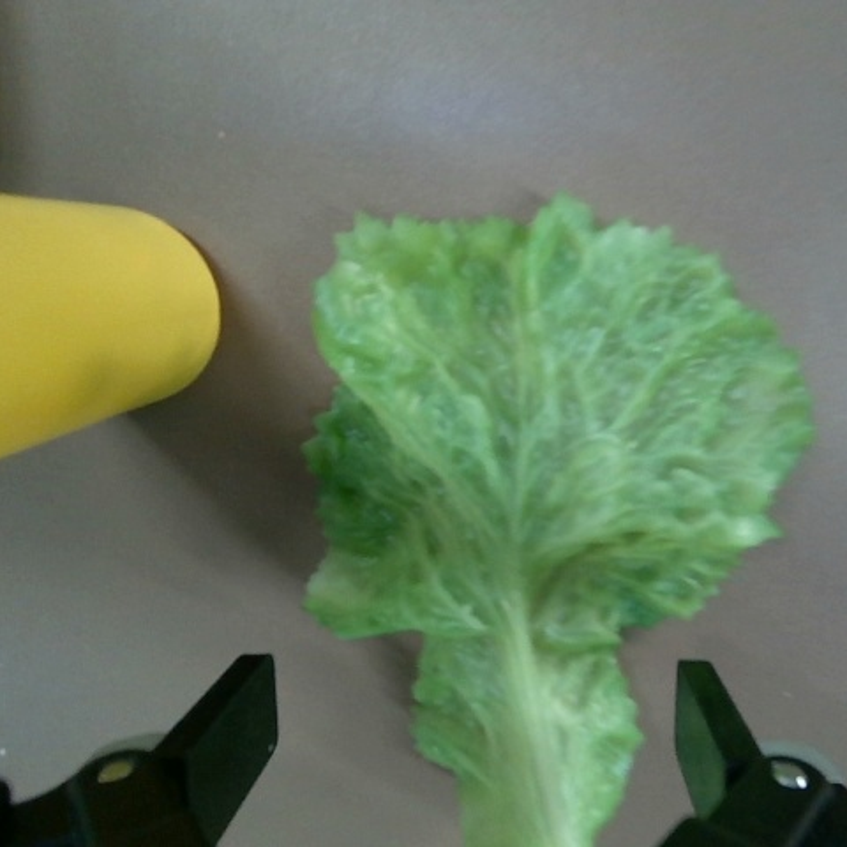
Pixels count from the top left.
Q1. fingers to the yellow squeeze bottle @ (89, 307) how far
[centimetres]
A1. 11.4

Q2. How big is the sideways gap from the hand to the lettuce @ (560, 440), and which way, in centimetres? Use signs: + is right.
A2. 1.8

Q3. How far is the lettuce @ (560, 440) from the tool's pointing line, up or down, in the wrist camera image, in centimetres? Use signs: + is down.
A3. -5.8

